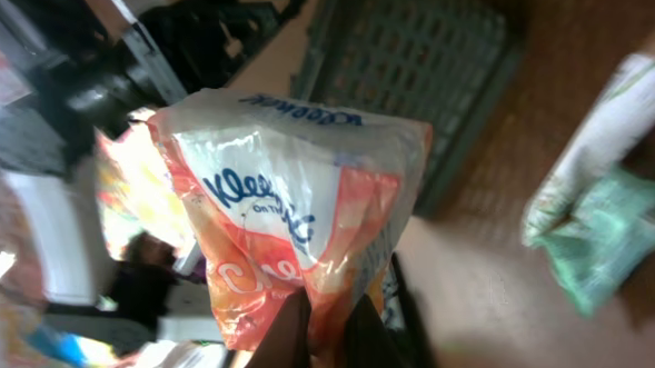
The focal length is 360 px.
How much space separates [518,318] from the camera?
1.268 feet

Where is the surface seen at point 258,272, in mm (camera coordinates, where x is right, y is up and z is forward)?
(-18, -24, 96)

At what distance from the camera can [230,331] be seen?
4.28 inches

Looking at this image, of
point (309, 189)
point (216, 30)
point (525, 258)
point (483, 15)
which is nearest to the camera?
point (309, 189)

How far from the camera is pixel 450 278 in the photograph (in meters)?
0.51

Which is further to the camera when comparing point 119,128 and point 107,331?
point 107,331

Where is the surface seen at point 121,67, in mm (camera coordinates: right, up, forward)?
(-158, 90, 273)

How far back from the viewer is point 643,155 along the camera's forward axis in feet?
1.04

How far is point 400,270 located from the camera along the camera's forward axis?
2.125ft

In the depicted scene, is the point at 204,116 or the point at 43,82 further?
the point at 43,82

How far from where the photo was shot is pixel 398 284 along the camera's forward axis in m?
0.63

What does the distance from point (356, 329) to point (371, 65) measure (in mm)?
448

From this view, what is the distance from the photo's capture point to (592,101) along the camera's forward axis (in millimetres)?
382

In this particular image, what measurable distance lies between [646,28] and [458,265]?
33.1 centimetres

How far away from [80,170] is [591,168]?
479mm

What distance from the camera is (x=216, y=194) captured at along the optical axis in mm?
89

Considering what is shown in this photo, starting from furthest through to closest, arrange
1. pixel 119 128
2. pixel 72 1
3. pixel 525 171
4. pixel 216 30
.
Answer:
pixel 525 171
pixel 119 128
pixel 72 1
pixel 216 30

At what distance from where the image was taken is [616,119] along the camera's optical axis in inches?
12.24

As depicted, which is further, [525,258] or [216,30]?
[525,258]

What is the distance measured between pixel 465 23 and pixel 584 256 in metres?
0.33

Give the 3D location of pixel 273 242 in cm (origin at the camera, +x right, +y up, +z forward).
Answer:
(-1.3, -1.4, 8.8)

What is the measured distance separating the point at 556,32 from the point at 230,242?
52.5 cm

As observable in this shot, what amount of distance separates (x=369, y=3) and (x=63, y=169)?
0.38 meters
